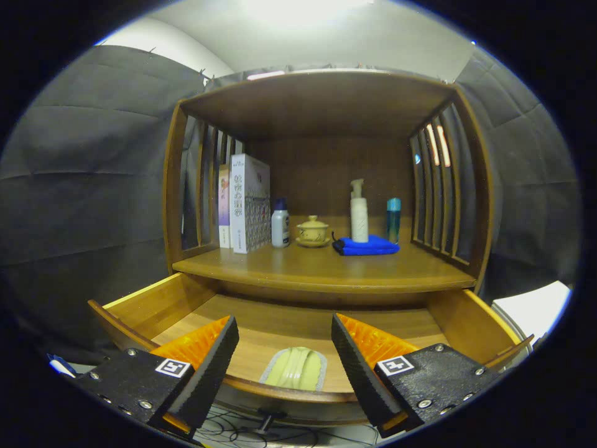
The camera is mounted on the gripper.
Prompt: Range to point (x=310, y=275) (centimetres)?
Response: Around 29.5cm

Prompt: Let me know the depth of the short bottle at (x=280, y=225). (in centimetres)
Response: Around 46.4cm

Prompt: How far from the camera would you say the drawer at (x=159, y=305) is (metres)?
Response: Around 0.266m

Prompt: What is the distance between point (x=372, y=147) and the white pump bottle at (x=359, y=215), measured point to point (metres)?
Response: Around 0.243m

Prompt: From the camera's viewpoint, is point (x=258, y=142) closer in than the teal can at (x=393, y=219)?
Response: Nope

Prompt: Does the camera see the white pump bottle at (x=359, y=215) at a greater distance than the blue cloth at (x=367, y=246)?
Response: Yep

